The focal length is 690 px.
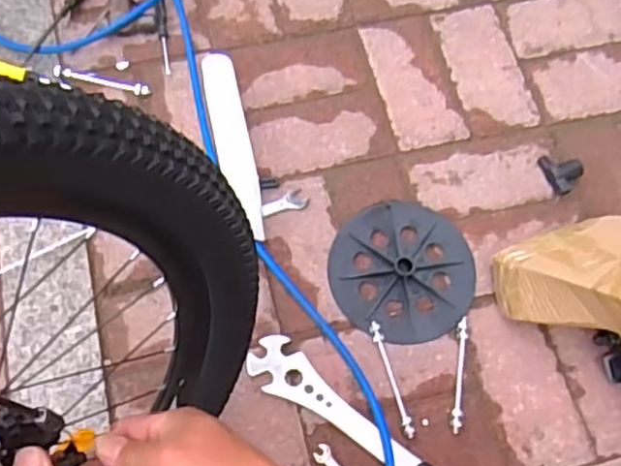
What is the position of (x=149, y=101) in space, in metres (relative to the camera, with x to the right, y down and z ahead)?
(-0.209, -0.171, 0.890)

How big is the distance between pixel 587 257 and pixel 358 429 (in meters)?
0.297

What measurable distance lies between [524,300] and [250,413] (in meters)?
0.318

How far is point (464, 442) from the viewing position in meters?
0.748

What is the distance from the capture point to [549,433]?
76.2cm

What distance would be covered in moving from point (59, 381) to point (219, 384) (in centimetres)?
22.6

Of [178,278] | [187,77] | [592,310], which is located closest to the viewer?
[178,278]

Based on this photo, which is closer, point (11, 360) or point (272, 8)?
point (11, 360)

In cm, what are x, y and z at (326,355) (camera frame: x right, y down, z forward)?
(1.7, 13.7, 78.2)

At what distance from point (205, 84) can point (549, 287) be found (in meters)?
0.478

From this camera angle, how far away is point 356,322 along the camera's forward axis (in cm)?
79.4

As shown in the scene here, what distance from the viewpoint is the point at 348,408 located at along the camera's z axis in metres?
0.753

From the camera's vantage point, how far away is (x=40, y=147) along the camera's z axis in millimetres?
334

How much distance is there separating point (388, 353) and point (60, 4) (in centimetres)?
64.5

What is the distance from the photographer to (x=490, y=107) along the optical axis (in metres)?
0.921

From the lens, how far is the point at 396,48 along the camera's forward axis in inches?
37.31

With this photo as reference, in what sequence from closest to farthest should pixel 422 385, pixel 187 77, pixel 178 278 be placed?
1. pixel 178 278
2. pixel 422 385
3. pixel 187 77

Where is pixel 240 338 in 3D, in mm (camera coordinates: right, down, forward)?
(-61, 92, 605)

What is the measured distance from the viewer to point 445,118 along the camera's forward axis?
91.0 centimetres

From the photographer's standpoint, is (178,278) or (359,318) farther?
(359,318)

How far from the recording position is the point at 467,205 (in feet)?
2.832

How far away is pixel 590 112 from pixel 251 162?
0.459m

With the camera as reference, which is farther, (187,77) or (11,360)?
(187,77)
